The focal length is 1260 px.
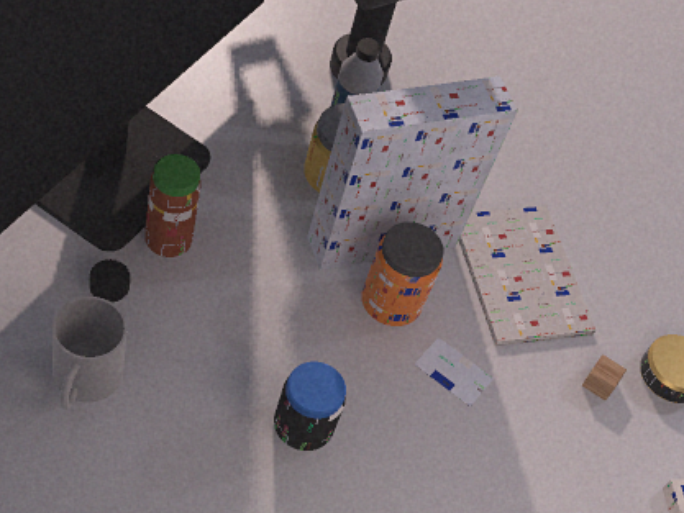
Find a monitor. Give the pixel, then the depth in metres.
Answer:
(86, 61), 1.392 metres

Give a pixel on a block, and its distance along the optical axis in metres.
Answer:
[604, 377], 1.567 metres

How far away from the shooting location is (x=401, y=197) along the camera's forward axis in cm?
153.9

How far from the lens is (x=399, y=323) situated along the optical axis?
158.3 centimetres

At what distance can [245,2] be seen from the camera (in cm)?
168.7

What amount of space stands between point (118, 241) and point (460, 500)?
20.74 inches

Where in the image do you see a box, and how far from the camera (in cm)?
(407,164), 148.4 cm

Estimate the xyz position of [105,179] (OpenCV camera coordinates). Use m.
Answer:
(-0.306, -0.100, 1.628)

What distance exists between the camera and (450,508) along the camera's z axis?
146.4 centimetres

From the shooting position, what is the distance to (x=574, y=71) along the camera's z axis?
1916 mm

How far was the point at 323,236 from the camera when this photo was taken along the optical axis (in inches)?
62.37

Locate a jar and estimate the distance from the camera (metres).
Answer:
(310,405), 1.398 metres

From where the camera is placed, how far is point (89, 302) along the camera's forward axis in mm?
1423

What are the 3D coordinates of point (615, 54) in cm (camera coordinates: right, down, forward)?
(41.5, -30.6, 195.2)

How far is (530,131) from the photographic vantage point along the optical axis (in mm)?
1828

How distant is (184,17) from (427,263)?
1.388ft
